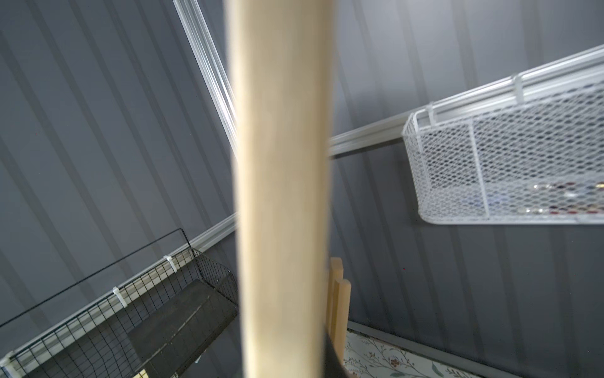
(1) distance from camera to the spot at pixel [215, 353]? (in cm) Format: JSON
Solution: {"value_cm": 48.0}
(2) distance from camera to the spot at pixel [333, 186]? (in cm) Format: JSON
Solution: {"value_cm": 47.6}
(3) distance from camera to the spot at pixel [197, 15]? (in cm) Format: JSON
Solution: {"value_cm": 50.2}
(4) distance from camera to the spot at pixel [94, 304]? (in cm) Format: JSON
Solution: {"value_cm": 33.9}
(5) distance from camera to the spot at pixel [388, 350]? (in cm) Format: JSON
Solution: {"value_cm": 7.5}
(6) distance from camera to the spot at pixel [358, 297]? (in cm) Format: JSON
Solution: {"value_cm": 54.9}
